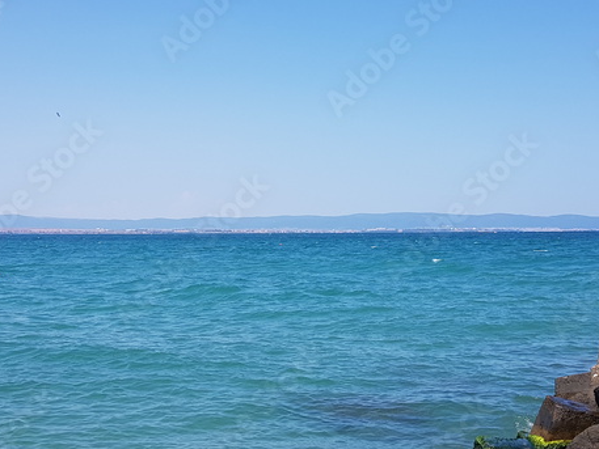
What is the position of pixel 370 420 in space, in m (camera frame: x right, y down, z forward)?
(1.20, 3.33, 14.38)

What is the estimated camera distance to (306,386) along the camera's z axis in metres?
17.3

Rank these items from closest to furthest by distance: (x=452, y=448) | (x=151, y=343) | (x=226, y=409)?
1. (x=452, y=448)
2. (x=226, y=409)
3. (x=151, y=343)

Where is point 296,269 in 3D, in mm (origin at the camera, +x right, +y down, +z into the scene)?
(-159, 3026, 57254)

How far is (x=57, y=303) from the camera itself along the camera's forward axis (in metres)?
34.0

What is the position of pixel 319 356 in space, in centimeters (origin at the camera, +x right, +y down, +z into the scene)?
(48, 322, 2077)

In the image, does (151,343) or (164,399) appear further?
(151,343)

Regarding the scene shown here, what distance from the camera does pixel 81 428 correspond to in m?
14.0

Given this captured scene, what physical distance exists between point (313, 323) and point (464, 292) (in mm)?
11810

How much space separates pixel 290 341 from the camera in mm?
23360

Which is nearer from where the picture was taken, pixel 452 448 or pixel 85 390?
pixel 452 448

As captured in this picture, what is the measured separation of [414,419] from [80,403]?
6.17 m

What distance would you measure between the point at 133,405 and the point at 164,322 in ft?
38.7

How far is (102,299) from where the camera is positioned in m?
35.8

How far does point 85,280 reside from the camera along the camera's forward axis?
4695cm

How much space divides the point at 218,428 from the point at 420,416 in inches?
135

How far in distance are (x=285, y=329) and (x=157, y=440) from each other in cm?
1261

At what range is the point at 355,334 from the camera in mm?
24479

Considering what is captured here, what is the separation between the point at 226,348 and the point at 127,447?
918 cm

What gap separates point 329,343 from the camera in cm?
2281

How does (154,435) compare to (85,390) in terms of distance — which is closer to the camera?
(154,435)

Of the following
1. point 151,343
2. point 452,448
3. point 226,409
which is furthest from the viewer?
point 151,343

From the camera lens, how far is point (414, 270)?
53.6m
